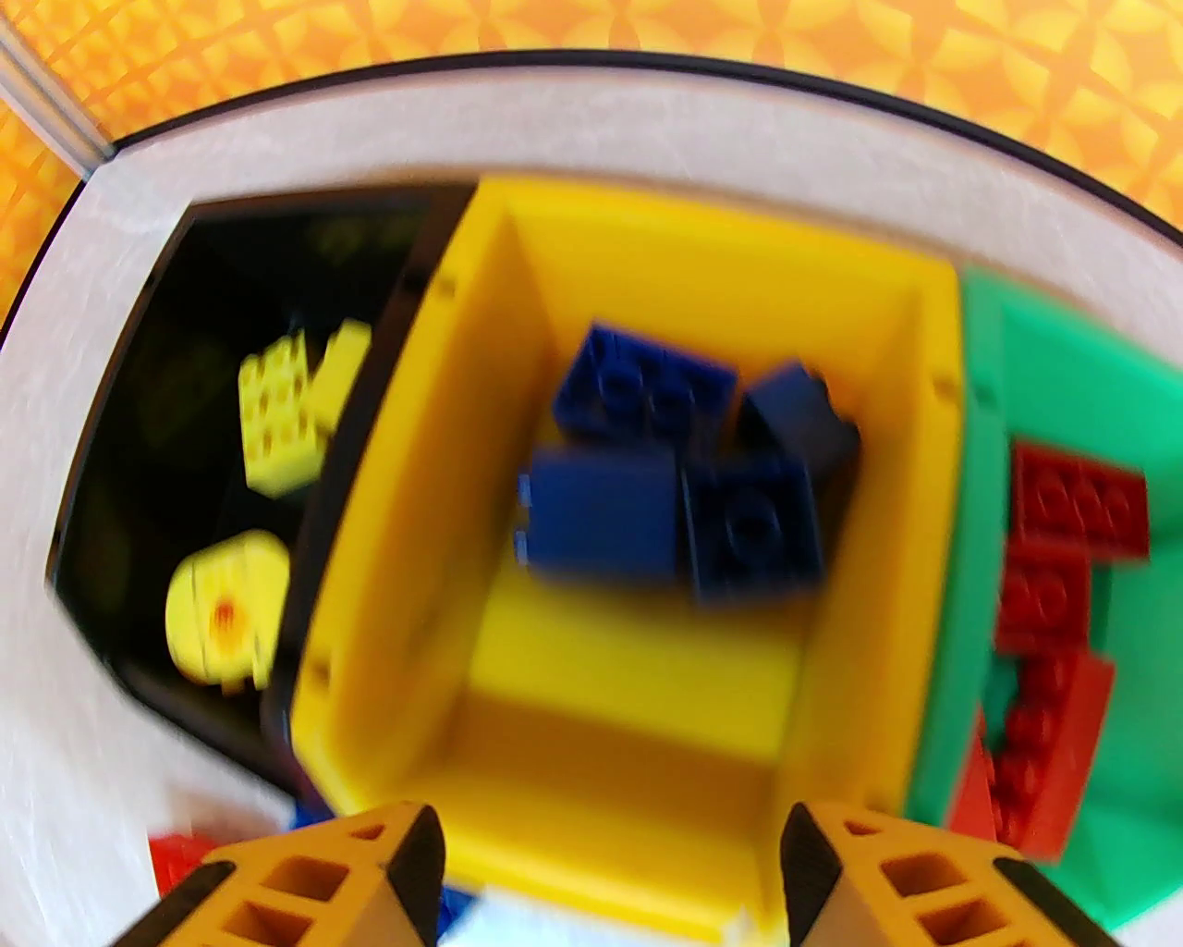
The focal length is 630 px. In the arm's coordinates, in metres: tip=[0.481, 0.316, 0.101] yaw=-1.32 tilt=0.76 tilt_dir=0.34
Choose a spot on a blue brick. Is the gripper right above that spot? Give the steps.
Blue brick: pixel (630, 389)
Where the gripper would land: (630, 754)
Gap right in the picture ≈ 0.003 m
Gap up in the picture ≈ 0.104 m
Picture right, in the arm's axes = (cos(yaw), sin(yaw)) = (cos(-1.32), sin(-1.32)) = (0.248, -0.969)
Picture up, in the arm's axes = (-sin(yaw), cos(yaw)) = (0.969, 0.248)
Move = gap right × picture right + gap up × picture up = 0.003 × (0.248, -0.969) + 0.104 × (0.969, 0.248) = (0.102, 0.023) m
Target = tip + move = (0.481, 0.316) + (0.102, 0.023) = (0.583, 0.339) m
Length of the move = √(0.102² + 0.023²) = 0.105 m
Lined up (within 0.02 m)? 0.105 ≥ 0.02, so no
